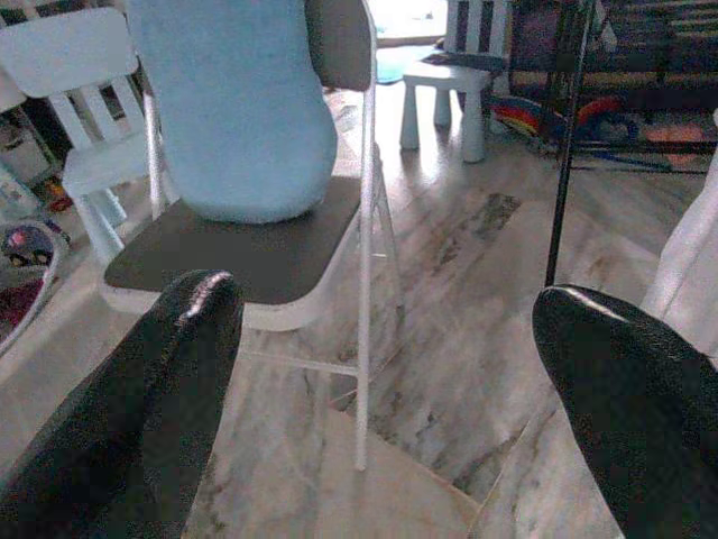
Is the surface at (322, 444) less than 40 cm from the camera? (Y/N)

N

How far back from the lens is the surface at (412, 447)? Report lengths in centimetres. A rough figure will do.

86

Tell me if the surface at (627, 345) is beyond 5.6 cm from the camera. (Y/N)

Y

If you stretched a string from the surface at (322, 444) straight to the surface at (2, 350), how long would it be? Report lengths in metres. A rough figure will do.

0.95

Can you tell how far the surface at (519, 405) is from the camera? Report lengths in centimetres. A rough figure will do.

90

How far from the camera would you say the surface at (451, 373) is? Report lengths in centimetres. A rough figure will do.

97

